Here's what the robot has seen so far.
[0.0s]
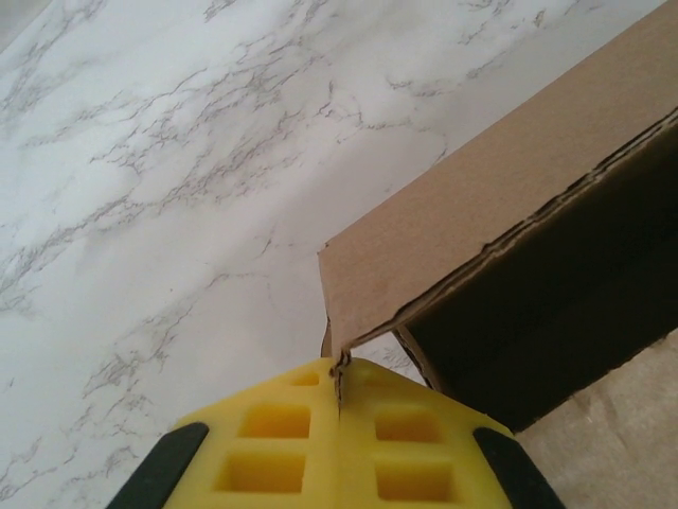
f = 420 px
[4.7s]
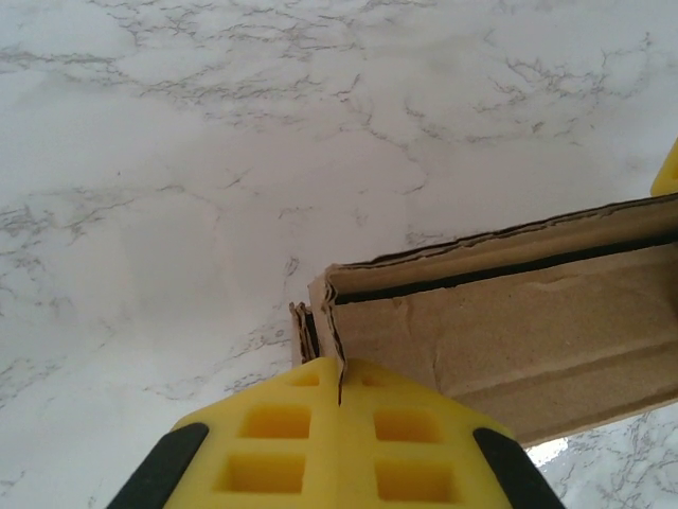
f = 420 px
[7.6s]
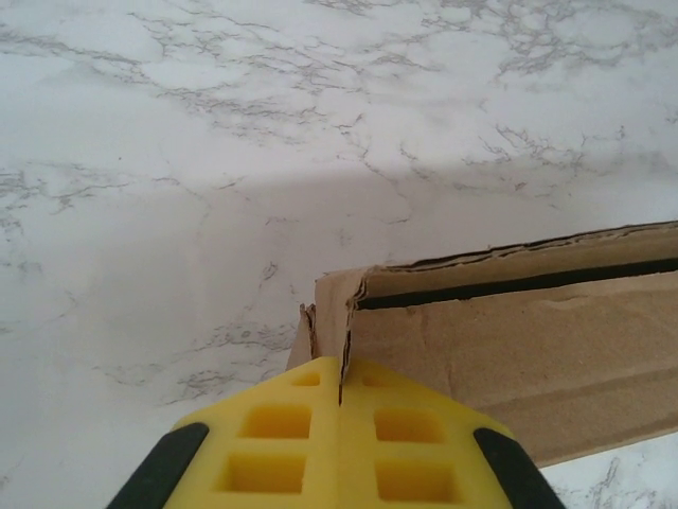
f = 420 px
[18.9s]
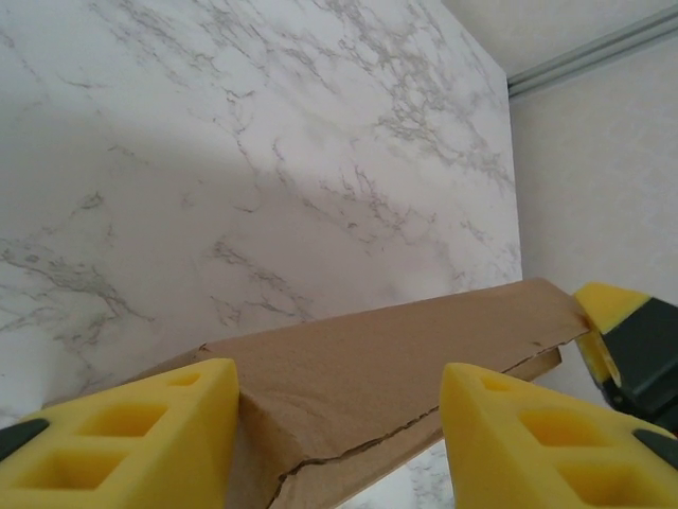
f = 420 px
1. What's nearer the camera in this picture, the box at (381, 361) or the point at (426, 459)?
the box at (381, 361)
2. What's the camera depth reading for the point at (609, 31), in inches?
27.3 in
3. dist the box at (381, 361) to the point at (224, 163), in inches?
8.8 in
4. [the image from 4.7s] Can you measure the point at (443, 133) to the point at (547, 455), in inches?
9.3 in
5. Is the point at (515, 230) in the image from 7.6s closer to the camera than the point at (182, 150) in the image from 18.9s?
no
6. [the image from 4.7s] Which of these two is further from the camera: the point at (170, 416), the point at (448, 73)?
the point at (448, 73)
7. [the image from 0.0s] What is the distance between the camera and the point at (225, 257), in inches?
11.4 in
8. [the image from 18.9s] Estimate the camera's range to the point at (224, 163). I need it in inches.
12.2 in
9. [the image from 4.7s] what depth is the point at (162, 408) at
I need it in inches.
9.7 in
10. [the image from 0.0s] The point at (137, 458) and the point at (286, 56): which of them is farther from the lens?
the point at (286, 56)
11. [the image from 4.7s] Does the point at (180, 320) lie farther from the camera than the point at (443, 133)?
no
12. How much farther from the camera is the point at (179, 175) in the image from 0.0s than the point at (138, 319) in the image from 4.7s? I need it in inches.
2.3 in
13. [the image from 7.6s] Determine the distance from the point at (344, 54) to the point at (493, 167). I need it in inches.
6.5 in
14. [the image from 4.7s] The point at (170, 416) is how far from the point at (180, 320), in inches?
2.2 in
